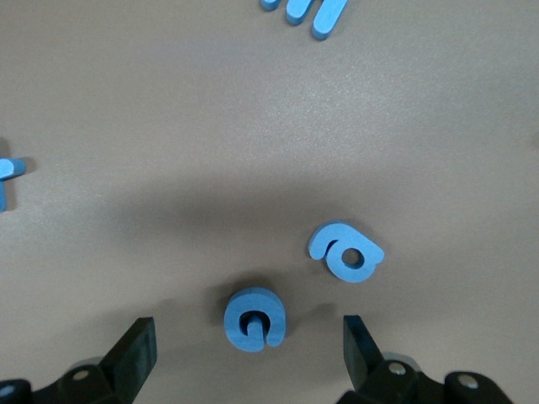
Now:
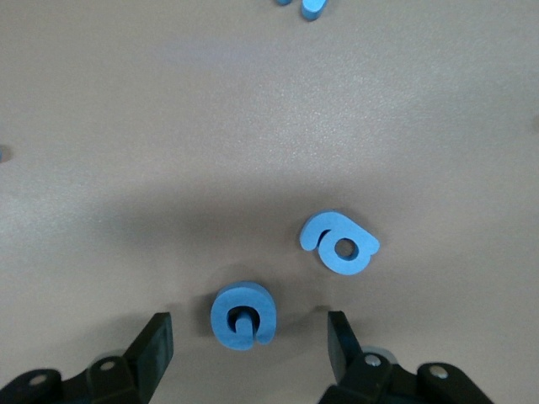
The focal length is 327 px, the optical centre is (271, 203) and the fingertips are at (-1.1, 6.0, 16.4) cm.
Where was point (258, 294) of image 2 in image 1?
[269, 299]
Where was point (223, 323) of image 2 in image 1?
[235, 326]
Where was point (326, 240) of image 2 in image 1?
[333, 250]
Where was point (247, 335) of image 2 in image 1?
[257, 337]
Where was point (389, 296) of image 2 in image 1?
[393, 302]
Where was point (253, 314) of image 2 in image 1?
[264, 318]
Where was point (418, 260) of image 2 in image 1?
[420, 269]
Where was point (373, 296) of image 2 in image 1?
[377, 302]
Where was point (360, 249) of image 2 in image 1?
[366, 258]
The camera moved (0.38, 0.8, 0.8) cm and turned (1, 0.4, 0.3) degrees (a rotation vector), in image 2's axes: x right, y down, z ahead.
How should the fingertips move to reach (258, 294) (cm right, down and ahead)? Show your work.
In image 1: (269, 299)
Lens distortion: small, but the shift is too small to rely on once the turn is undone
Depth by eye: about 15.0 cm
Right of the camera = (x - centre x) * depth / focal length = (258 - 271) * 15.0 / 327 = -0.6 cm
Down from the camera = (y - centre y) * depth / focal length = (294 - 203) * 15.0 / 327 = 4.2 cm
Offset = (right, down, depth) - fingertips = (-0.6, 4.2, 15.0) - (-1.1, 6.0, 16.4) = (0.5, -1.8, -1.4) cm
If I closed now, would that point be between the fingertips? no
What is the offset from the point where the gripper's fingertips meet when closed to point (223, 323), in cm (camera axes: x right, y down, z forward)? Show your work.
In image 1: (235, 326)
Lens distortion: small
Without the rotation = (235, 326) rotated by (-1, -0.4, -0.3) degrees = (233, 333)
Shift in x = 233 - 223 = 10 px
Pixels from centre = 233 - 271 = -38 px
Depth = (focal length * move right - pixels from centre * move ahead) / shift = (327 * 0.38 - (-38) * 0.8) / 10 = (124.26 - (-30.4)) / 10 = 154.66 / 10 = 15.5 cm
Right of the camera = (x - centre x) * depth / focal length = (223 - 271) * 15.5 / 327 = -2.3 cm
Down from the camera = (y - centre y) * depth / focal length = (323 - 203) * 15.5 / 327 = 5.7 cm
Offset = (right, down, depth) - fingertips = (-2.3, 5.7, 15.5) - (-1.1, 6.0, 16.4) = (-1.2, -0.3, -0.9) cm
If I closed now, would that point be between the fingertips? yes
